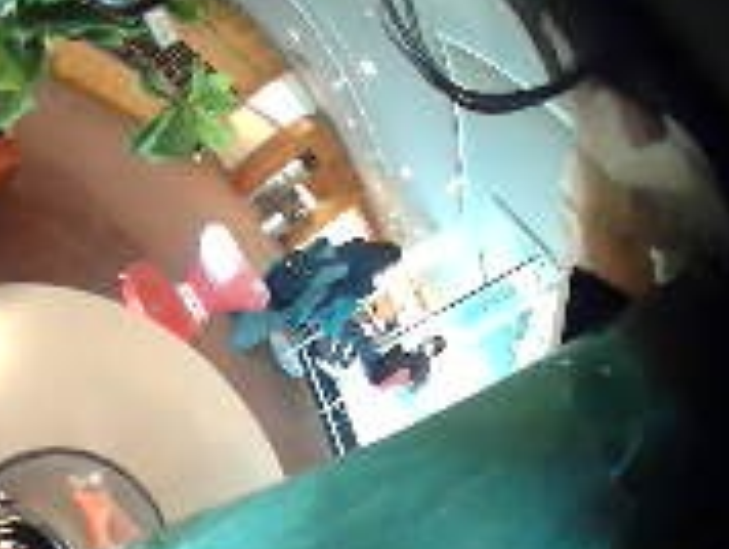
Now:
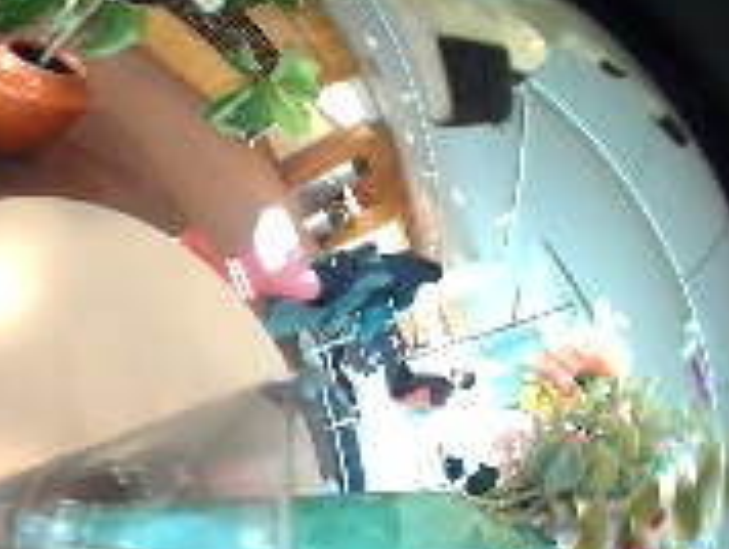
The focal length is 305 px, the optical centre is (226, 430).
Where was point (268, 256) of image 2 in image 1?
[220, 271]
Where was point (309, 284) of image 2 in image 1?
[261, 293]
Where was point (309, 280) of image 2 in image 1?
[260, 289]
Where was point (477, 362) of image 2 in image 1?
[455, 331]
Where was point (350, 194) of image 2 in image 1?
[303, 189]
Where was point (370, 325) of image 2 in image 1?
[337, 318]
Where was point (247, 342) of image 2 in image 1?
[182, 371]
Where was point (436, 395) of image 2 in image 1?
[416, 373]
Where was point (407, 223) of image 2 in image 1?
[364, 207]
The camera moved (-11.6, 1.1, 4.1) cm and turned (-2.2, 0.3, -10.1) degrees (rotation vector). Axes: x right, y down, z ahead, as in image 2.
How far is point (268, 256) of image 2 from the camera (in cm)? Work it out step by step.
In image 1: (220, 271)
Lens distortion: too large to triangulate
Estimated depth: about 128.3 cm
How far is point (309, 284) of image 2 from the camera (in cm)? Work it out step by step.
In image 1: (261, 293)
Lens distortion: too large to triangulate
Estimated depth: about 125.9 cm
